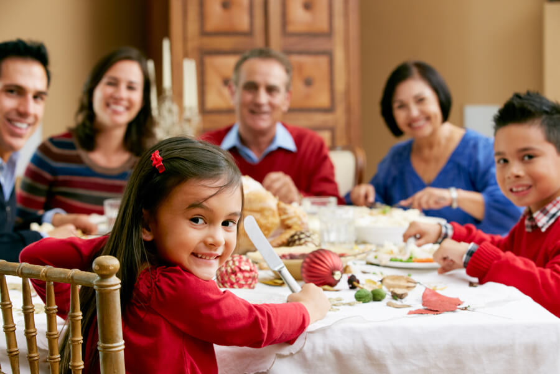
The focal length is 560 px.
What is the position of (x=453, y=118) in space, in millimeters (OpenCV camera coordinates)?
(1365, -537, 4449)

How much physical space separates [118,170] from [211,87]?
158cm

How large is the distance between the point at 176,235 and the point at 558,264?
76cm

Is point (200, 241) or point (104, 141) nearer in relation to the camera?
point (200, 241)

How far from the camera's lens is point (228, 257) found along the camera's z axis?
2.93ft

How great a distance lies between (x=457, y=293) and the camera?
1042 millimetres

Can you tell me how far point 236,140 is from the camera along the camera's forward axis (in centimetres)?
269

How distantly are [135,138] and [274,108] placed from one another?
0.65 m

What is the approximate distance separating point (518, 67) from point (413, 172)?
2.33m

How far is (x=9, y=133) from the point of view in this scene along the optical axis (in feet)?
6.16

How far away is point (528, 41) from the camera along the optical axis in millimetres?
4242

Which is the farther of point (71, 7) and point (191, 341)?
point (71, 7)

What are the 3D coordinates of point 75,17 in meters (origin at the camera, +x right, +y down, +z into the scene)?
(-1.50, -1.24, 4.13)

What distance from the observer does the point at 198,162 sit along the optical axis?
833mm

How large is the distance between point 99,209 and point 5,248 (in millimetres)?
973

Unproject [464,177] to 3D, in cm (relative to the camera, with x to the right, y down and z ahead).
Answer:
(77, -4, 237)

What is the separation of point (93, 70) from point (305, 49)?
1763 mm

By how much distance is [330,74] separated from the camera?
12.9 ft

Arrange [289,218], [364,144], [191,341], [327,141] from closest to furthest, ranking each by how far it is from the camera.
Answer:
[191,341], [289,218], [327,141], [364,144]

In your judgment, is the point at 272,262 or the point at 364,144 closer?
the point at 272,262

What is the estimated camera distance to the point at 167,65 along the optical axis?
2883mm

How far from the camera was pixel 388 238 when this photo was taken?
1.53 meters

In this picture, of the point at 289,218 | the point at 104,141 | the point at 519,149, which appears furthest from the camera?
the point at 104,141
